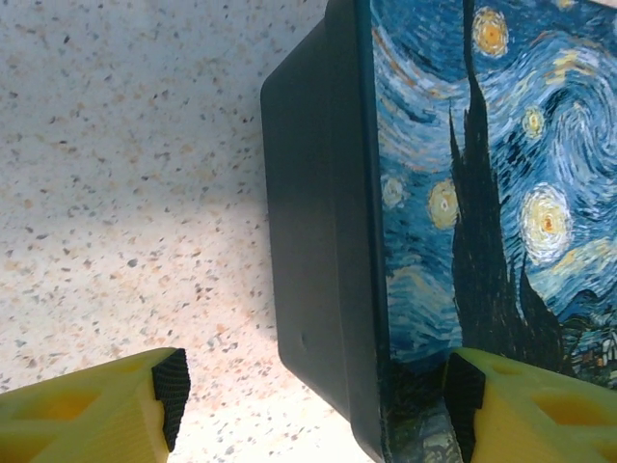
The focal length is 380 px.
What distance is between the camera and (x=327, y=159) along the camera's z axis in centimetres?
10.4

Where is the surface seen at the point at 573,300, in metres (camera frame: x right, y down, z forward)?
(0.081, 0.021, 0.113)

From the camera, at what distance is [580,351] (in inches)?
4.57

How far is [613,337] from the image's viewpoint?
0.403 ft

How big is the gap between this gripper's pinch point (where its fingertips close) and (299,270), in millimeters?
44

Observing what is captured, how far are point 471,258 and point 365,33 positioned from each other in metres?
0.059

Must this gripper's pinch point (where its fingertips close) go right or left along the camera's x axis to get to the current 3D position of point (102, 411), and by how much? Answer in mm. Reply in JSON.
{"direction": "left", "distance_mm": 36}

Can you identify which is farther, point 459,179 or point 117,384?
point 459,179

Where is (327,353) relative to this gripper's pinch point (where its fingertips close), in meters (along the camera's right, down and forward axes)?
(0.005, 0.004, 0.024)

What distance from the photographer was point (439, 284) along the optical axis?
0.294ft

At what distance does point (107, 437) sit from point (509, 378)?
0.241 ft

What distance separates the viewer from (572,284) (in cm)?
11.3

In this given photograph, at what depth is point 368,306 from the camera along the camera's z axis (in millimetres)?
85

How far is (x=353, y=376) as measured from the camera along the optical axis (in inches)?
3.76

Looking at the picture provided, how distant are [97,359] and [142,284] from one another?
3.2 centimetres

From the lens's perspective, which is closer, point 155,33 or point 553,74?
point 553,74

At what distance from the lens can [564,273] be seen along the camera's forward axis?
0.366 feet

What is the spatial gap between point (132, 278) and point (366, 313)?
0.102 metres

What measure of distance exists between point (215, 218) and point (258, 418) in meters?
0.090

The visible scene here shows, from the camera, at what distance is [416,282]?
86 mm

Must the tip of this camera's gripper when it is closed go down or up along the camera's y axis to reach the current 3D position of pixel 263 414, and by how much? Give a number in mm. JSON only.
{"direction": "down", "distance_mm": 47}

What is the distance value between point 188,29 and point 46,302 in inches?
4.71

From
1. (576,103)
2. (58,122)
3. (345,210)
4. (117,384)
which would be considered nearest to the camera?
(117,384)

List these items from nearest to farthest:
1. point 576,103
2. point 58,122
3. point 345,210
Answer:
1. point 345,210
2. point 576,103
3. point 58,122

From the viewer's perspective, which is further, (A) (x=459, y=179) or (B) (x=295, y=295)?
(B) (x=295, y=295)

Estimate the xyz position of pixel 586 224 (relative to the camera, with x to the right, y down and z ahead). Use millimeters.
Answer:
(86, -2, 115)

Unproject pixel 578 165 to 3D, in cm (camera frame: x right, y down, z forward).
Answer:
(8.2, -2.0, 11.3)
